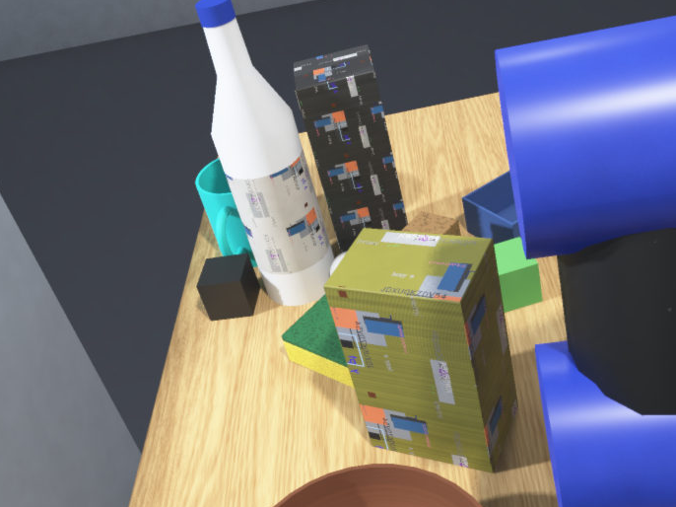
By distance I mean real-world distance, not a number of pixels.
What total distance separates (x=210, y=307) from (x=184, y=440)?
0.157 meters

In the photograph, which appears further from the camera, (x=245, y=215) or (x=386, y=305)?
(x=245, y=215)

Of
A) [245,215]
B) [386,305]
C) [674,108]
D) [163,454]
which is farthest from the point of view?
[245,215]

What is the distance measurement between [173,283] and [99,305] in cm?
21.8

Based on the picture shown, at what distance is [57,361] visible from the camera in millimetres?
1289

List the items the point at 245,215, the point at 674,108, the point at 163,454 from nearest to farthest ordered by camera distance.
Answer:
1. the point at 674,108
2. the point at 163,454
3. the point at 245,215

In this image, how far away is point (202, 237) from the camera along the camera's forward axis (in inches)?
38.42

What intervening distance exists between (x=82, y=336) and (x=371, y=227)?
5.222 feet

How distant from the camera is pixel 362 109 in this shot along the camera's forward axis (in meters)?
0.754

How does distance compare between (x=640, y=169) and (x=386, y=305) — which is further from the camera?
(x=386, y=305)

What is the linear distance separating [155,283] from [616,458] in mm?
2066

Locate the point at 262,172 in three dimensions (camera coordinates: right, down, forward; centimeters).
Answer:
(-6.7, -7.2, 74.2)

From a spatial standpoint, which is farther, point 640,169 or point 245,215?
point 245,215

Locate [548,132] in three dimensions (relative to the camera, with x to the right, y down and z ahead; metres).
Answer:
(0.084, -0.048, 0.336)

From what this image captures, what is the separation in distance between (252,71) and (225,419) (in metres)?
0.302

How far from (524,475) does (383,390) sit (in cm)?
11.9

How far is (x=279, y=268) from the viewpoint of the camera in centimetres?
80.5

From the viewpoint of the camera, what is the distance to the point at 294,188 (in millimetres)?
763

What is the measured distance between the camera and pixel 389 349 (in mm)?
580

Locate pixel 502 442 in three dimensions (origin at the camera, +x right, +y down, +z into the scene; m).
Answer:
(0.123, 0.142, 0.631)

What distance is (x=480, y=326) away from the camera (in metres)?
0.561

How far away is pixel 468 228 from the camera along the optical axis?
2.817 ft

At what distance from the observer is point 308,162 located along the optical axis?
1063mm
